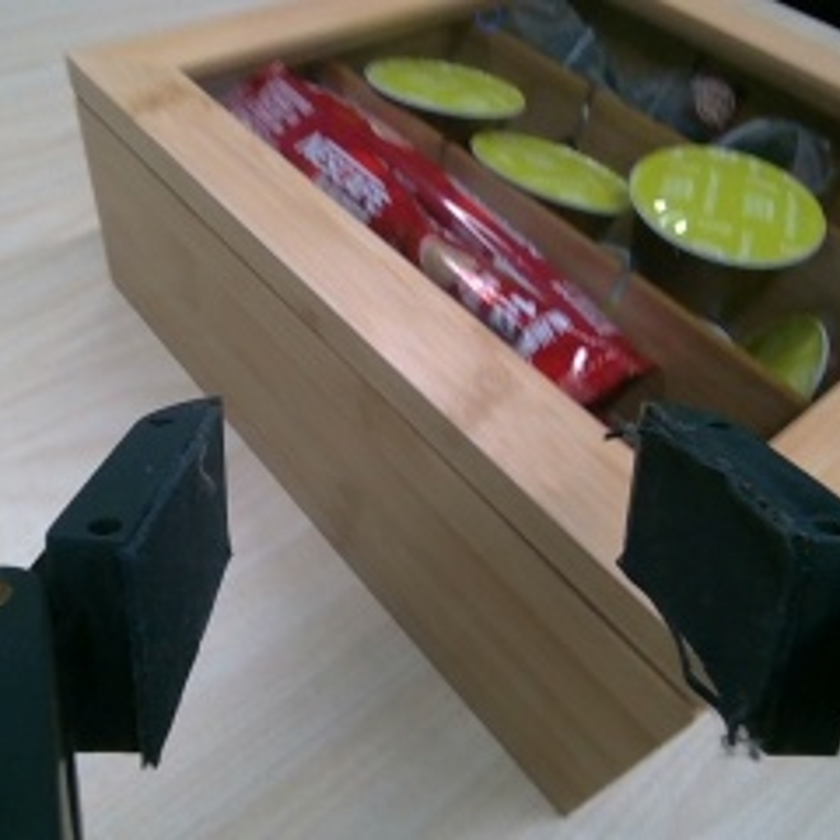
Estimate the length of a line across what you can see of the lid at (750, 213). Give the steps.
Physical size ≈ 5.3 cm
Edges: (631, 174), (820, 237)
Size in the image = √((820 - 631)² + (237 - 174)²) = 199 px
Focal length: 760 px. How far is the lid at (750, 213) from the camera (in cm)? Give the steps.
Depth = focal length · physical size / size in the image = 760 · 5.3 / 199 = 20.2 cm
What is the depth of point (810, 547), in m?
0.07
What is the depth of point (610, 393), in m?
0.18
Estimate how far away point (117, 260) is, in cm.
26.7
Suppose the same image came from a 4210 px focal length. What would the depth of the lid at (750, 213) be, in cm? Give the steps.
Depth = focal length · physical size / size in the image = 4210 · 5.3 / 199 = 112.1 cm
